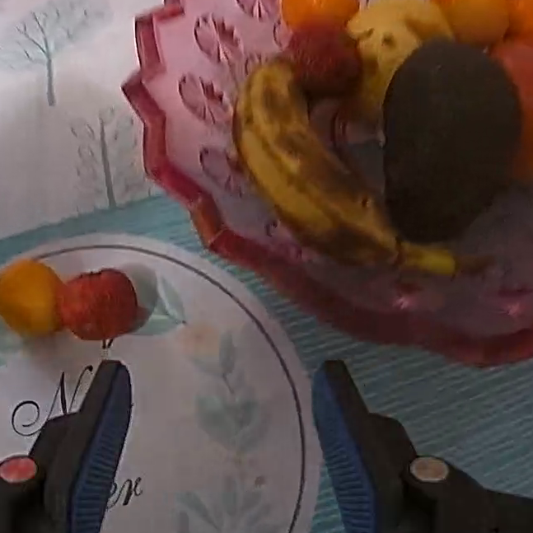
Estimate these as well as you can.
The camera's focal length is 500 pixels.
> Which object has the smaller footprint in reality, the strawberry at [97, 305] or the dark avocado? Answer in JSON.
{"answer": "strawberry"}
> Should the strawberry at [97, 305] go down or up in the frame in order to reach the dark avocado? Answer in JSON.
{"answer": "up"}
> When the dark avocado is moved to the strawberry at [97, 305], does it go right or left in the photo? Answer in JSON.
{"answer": "left"}
